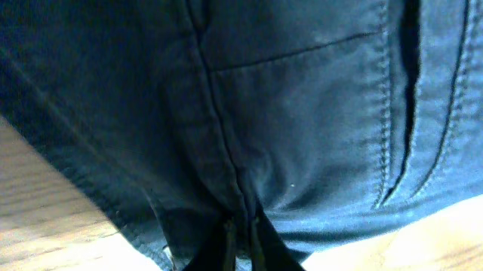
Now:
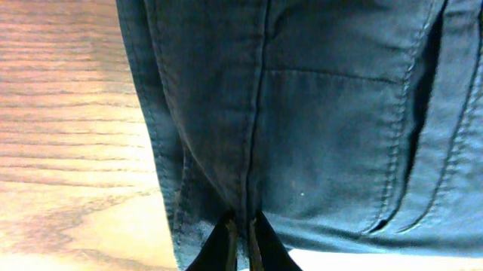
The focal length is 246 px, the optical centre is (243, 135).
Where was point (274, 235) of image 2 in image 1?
on the gripper
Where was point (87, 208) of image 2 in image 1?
out of view
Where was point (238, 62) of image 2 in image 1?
moved
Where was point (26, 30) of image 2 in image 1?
out of view
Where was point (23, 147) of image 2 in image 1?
out of view
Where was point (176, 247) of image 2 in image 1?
out of view
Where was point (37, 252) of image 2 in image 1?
out of view
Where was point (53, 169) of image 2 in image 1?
out of view
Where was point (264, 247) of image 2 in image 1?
on the gripper
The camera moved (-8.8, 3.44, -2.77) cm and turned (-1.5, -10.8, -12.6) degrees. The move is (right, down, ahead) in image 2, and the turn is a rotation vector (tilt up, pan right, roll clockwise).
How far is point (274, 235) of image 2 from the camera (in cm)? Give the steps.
In image 1: it moves with the camera, so can't triangulate
Depth ≈ 7.1 cm
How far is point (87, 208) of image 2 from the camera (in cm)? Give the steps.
In image 1: out of view, so can't triangulate
Depth ≈ 14.0 cm
